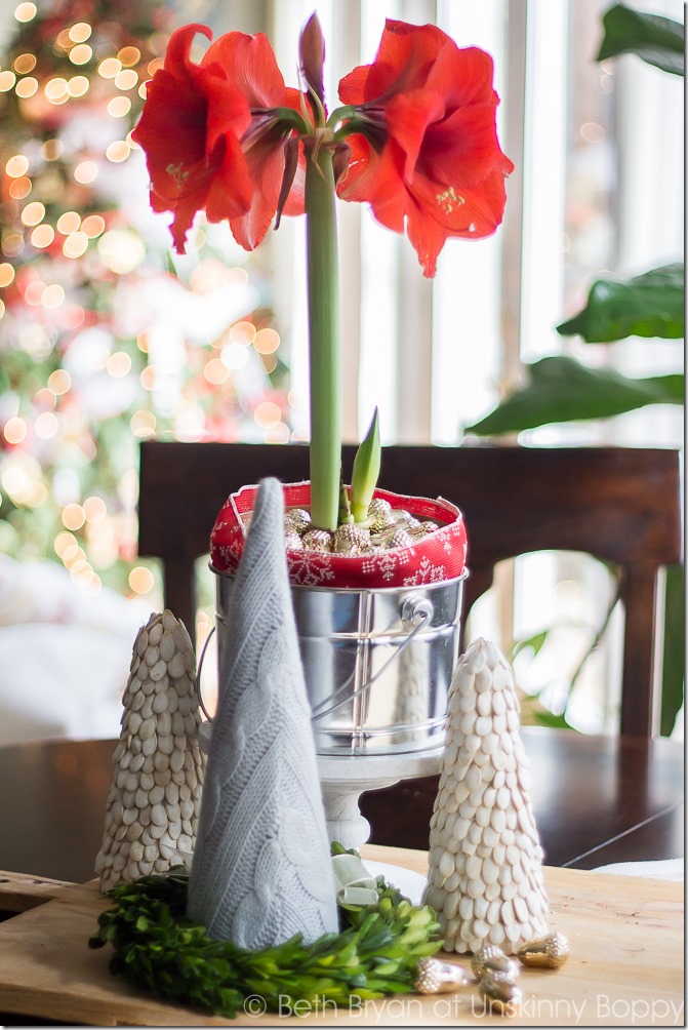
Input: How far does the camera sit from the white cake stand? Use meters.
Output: 1.23 m
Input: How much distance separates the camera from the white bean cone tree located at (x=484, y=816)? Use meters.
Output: 1.22 m
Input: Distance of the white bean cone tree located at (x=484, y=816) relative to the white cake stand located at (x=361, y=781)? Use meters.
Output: 0.10 m
